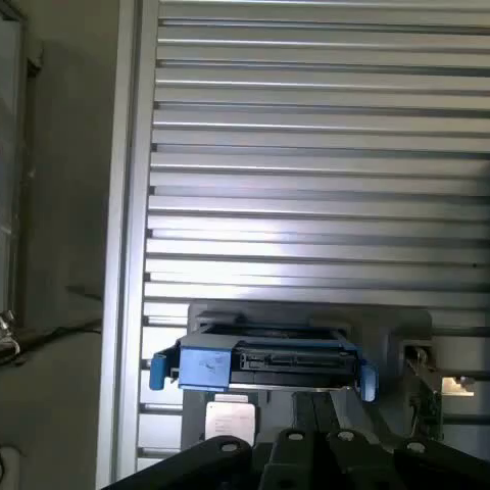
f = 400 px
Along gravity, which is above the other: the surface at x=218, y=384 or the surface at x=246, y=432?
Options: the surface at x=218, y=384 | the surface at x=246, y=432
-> the surface at x=218, y=384
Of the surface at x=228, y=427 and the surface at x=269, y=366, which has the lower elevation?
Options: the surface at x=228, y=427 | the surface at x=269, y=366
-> the surface at x=228, y=427
